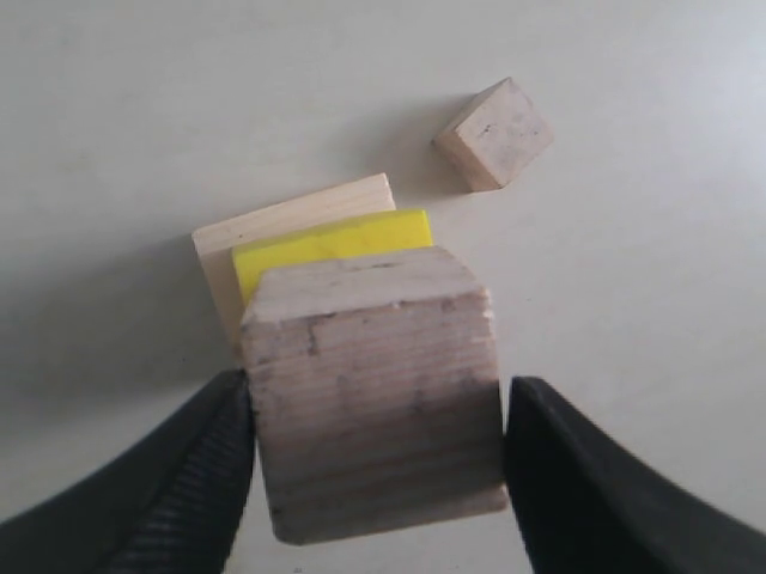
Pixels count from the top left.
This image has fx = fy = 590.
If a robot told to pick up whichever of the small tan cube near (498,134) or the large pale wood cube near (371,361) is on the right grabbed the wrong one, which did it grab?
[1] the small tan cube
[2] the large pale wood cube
2
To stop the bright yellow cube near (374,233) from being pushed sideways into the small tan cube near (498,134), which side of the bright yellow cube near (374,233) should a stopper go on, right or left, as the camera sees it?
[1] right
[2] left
1
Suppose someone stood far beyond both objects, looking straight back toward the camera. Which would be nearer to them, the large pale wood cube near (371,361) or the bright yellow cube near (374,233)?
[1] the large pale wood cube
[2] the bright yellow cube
2
